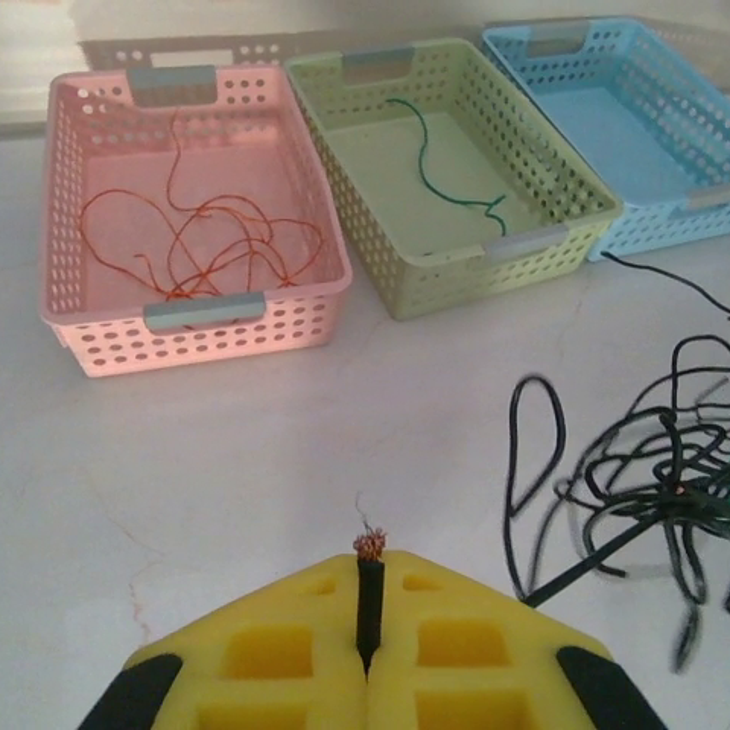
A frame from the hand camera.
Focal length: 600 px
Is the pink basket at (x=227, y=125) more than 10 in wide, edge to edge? nope
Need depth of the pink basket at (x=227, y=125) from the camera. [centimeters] 59.6 cm
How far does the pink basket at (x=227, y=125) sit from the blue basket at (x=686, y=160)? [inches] 19.8 in
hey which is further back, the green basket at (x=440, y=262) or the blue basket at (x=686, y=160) the blue basket
